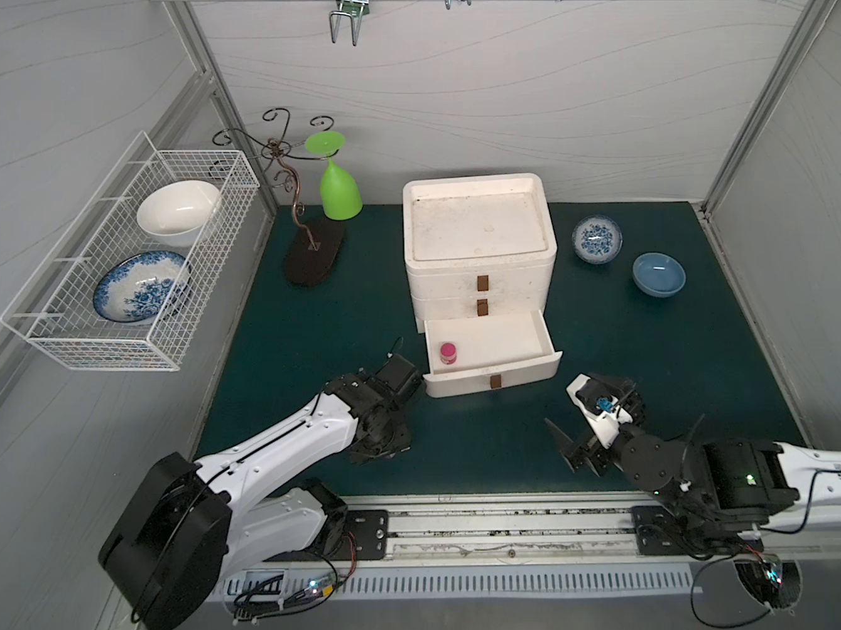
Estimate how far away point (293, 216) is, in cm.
100.4
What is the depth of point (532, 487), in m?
0.799
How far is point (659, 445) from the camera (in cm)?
49.8
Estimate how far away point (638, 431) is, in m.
0.517
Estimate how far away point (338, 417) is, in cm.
56.0
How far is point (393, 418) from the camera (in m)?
0.770
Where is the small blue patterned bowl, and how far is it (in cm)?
(598, 240), 113.8 cm
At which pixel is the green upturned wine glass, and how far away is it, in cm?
(340, 198), 94.5 cm
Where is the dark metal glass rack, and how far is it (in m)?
(306, 261), 1.101 m
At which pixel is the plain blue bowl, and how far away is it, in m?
(661, 275), 1.076 m
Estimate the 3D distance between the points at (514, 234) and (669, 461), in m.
0.471
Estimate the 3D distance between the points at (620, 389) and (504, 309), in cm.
32.2
